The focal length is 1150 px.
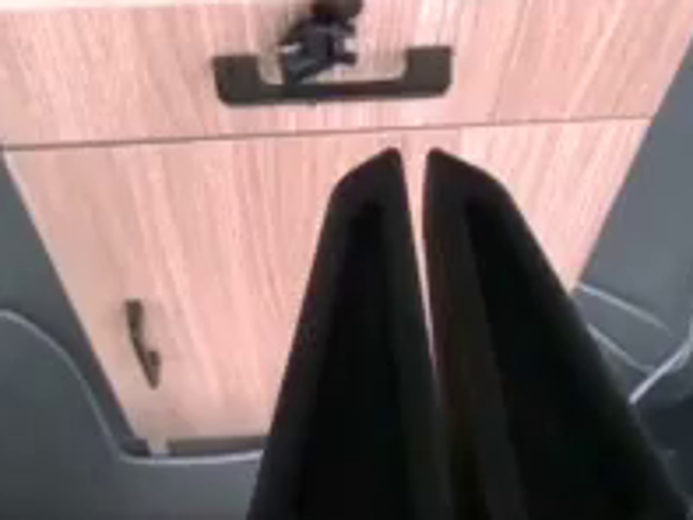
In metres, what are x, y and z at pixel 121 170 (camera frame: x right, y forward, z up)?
(-0.118, 0.589, 0.047)

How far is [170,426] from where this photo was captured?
0.969 meters

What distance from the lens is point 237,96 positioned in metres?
0.507

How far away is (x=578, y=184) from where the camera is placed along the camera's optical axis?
0.642 metres

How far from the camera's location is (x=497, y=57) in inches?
20.48

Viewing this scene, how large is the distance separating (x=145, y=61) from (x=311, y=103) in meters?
0.076

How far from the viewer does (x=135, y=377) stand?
2.819 feet

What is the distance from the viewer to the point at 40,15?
474 mm

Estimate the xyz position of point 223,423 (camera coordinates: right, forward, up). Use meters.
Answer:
(-0.106, 0.963, -0.137)

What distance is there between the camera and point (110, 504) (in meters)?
1.045

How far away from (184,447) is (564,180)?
21.55 inches

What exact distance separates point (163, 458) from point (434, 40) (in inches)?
26.09

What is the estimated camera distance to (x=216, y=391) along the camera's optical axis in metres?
0.895

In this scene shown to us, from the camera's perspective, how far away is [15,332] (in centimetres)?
110.5

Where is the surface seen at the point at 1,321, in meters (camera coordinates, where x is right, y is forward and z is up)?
(-0.341, 1.111, -0.059)

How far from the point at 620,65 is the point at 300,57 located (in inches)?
6.22

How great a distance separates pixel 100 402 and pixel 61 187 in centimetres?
51.4
